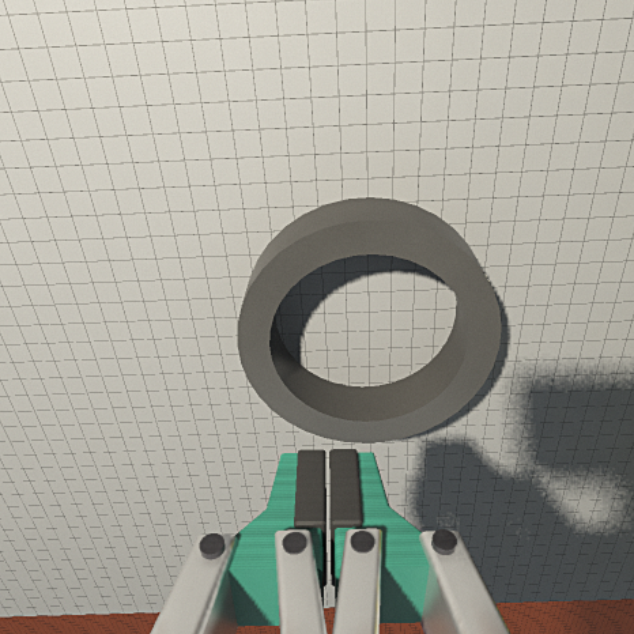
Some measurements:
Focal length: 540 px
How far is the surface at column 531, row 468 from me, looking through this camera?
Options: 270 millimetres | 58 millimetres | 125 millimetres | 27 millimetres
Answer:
270 millimetres
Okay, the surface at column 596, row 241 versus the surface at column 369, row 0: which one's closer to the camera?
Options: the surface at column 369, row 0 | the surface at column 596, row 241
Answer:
the surface at column 369, row 0
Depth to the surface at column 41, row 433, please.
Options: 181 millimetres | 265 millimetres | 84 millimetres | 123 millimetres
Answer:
265 millimetres
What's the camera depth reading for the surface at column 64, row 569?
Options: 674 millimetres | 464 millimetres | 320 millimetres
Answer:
320 millimetres
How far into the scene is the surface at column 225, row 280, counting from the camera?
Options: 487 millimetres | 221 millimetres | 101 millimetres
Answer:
221 millimetres
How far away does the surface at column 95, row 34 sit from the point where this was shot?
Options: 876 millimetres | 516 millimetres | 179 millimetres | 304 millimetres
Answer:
179 millimetres
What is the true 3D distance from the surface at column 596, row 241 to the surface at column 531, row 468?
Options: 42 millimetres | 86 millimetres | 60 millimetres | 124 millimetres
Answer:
124 millimetres
